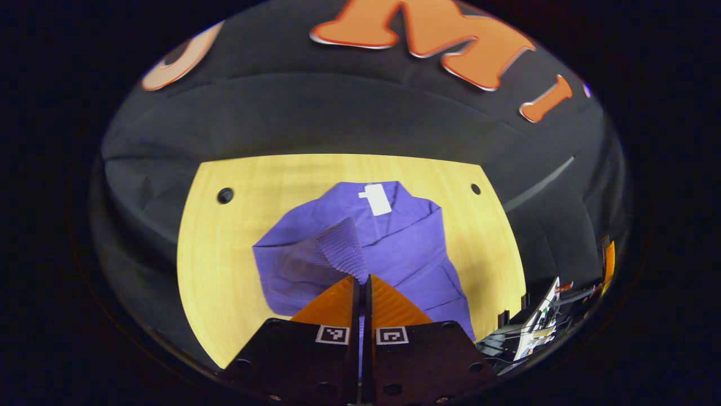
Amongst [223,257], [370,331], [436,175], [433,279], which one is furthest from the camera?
[436,175]

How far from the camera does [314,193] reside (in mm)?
483

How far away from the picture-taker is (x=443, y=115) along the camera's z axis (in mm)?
367

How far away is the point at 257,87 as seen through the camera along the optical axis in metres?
0.213

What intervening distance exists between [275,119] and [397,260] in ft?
1.582

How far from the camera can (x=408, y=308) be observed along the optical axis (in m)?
0.088

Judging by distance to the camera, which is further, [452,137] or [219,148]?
[452,137]

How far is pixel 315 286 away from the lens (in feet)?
1.090

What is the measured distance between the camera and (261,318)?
289 millimetres

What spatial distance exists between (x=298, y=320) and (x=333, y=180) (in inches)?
18.49

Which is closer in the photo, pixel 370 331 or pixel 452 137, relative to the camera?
pixel 370 331

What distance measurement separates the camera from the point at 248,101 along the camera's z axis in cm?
23.9

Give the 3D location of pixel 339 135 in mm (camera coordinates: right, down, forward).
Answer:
(-53, -214, 432)

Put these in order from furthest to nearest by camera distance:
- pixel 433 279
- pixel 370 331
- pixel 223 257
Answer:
pixel 433 279
pixel 223 257
pixel 370 331

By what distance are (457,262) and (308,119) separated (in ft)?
1.961

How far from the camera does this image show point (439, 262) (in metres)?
0.460

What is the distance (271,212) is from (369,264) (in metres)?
0.289

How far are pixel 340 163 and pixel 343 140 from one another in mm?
96

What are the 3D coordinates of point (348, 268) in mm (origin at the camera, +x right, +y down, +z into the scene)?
(-10, 58, 145)

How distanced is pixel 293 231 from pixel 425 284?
378 millimetres

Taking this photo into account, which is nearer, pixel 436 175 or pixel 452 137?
pixel 452 137

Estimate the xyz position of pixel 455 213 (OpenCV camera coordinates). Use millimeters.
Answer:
(328, 25, 561)

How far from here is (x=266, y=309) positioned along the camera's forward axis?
0.997 ft
